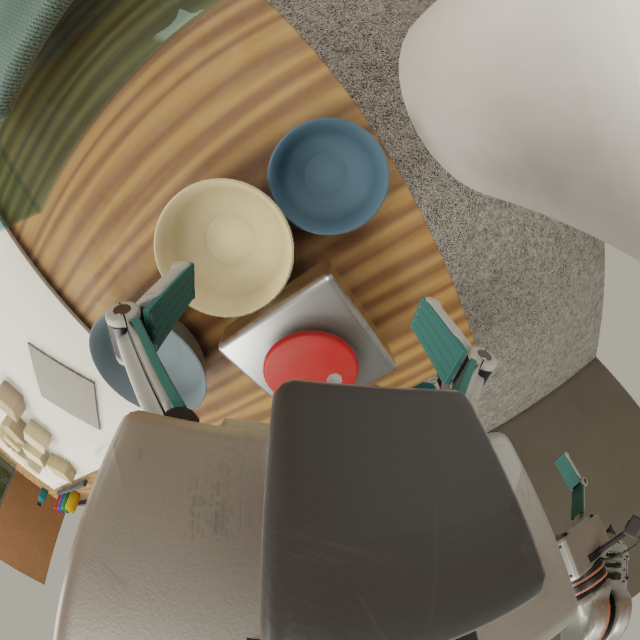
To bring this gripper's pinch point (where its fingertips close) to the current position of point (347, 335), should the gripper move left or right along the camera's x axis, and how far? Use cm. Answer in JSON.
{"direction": "right", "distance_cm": 3.5}

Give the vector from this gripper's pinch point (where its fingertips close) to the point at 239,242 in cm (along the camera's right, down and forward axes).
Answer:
(-8.1, -6.8, 11.6)

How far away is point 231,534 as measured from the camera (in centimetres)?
3.3

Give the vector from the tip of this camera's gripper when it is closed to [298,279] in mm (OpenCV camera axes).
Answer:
(-15, -25, 109)

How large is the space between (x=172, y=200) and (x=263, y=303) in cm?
13.4

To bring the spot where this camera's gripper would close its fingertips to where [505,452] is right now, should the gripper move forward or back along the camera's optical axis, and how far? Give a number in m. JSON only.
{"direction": "back", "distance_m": 0.118}

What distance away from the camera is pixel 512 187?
168 mm

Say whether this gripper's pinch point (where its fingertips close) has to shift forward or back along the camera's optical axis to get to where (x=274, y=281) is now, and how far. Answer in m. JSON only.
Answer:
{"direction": "forward", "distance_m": 0.108}

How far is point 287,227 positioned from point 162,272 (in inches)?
5.31

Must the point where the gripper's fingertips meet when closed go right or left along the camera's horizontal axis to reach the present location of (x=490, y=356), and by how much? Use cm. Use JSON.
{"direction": "right", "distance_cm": 9.4}

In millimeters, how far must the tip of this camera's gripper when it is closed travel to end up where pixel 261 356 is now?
144

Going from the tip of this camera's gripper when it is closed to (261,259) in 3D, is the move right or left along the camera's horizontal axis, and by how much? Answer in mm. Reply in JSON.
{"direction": "left", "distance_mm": 57}

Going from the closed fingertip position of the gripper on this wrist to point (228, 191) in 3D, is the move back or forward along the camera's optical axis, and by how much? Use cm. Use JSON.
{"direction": "forward", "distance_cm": 7.2}

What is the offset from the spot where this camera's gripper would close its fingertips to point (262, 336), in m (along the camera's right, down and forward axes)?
(-0.051, 0.032, 0.107)

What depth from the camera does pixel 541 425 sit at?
1643 mm

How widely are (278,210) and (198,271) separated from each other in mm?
125

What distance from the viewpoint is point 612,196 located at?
71 millimetres

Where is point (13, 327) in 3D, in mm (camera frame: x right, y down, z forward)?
(-598, 15, 310)

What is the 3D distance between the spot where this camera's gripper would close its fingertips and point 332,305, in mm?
94

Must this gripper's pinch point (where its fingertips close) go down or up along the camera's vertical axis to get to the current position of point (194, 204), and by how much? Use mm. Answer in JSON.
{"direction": "up", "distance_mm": 101}
